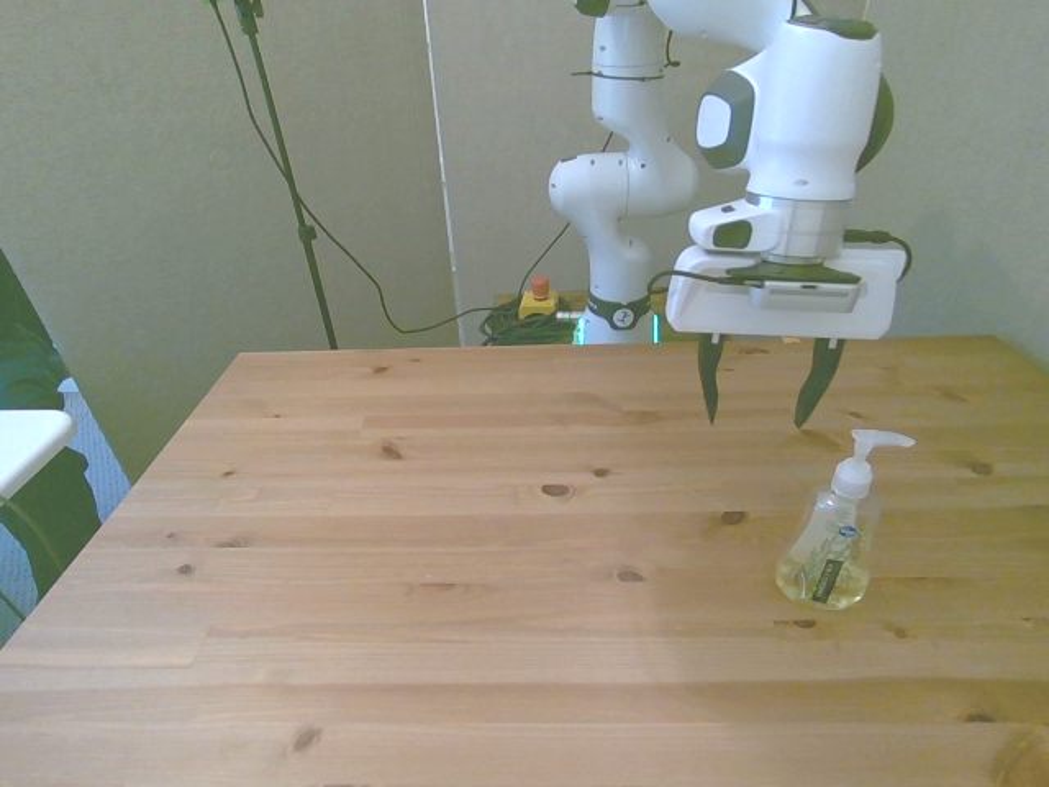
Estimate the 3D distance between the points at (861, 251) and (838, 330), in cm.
7.1
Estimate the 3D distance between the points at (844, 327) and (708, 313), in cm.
12.2
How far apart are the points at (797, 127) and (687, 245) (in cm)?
13.2
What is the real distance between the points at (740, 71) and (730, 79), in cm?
1.2
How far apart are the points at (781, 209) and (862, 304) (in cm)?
12.5
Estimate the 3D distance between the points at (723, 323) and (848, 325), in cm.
11.0
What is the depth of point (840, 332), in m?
0.59
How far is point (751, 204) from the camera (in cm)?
55.3
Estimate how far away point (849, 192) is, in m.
0.53
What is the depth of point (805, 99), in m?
0.49
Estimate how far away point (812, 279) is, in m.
0.57
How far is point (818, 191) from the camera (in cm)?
51.7
